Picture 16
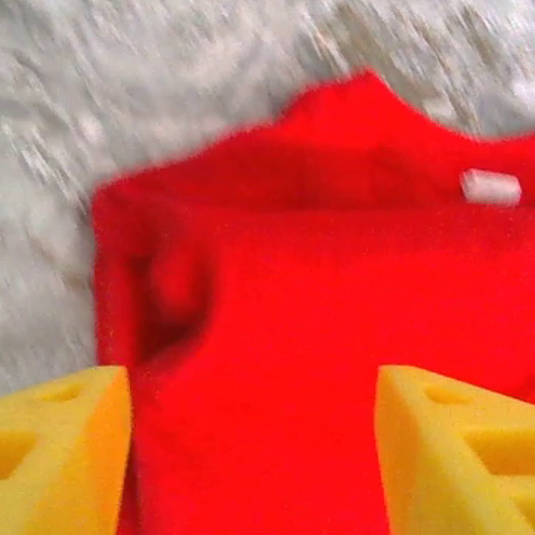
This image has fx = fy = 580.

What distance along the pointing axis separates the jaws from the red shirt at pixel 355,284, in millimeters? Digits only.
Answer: 74
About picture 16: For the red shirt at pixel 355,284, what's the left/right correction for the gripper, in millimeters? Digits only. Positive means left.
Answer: -31
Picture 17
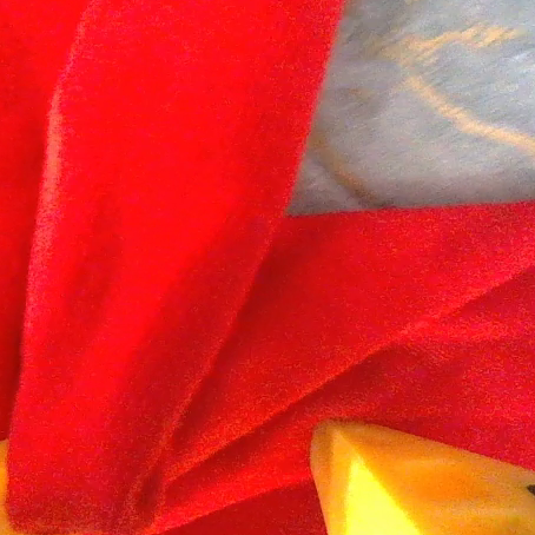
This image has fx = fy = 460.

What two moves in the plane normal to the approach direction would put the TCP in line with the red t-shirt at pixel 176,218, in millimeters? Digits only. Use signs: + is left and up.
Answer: +5, +49
